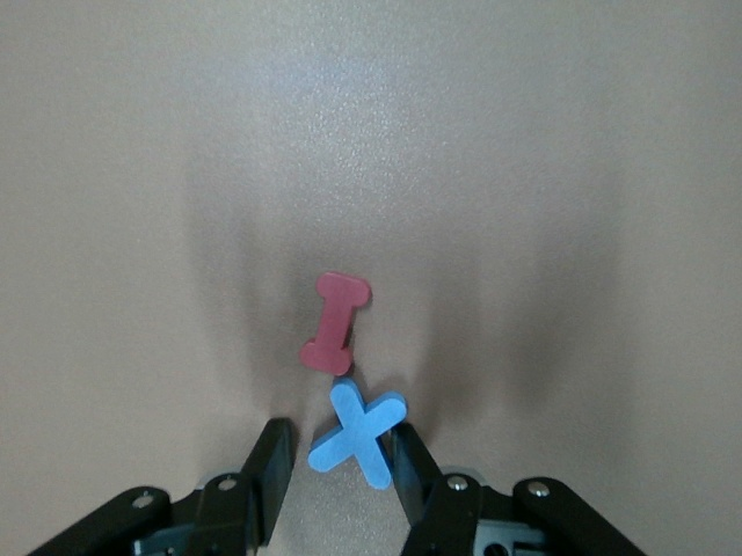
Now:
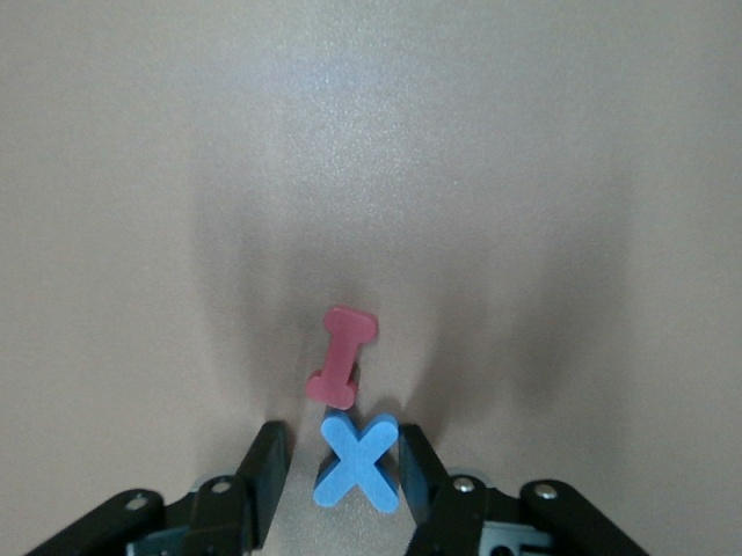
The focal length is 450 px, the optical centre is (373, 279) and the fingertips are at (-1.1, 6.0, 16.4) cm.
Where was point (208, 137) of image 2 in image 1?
[203, 135]
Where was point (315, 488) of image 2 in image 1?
[311, 451]
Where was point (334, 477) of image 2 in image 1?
[332, 445]
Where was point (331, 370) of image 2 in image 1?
[324, 335]
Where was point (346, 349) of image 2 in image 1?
[339, 313]
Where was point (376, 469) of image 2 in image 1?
[376, 444]
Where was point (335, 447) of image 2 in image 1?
[340, 414]
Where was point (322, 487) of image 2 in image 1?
[319, 452]
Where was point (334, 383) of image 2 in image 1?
[328, 349]
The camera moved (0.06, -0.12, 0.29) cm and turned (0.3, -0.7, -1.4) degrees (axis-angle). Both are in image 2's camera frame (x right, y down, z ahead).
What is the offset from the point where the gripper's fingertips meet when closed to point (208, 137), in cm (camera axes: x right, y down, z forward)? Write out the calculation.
In image 1: (203, 135)
Lens distortion: small
Corrected for the turn = (203, 135) rotated by (-0.3, 0.7, 1.4) degrees = (213, 134)
Disparity in x = 213 − 208 = 5 px, too small to triangulate
Estimated depth ≈ 14.6 cm
Right of the camera = (x − centre x) × depth / focal length = (208 − 373) × 14.6 / 450 = -5.4 cm
Down from the camera = (y − centre y) × depth / focal length = (137 − 279) × 14.6 / 450 = -4.6 cm
From the fingertips = (right, down, depth) − fingertips = (-5.4, -4.6, 14.6) − (-1.1, 6.0, 16.4) = (-4.3, -10.6, -1.8) cm
Is that point where the fingertips would close? no
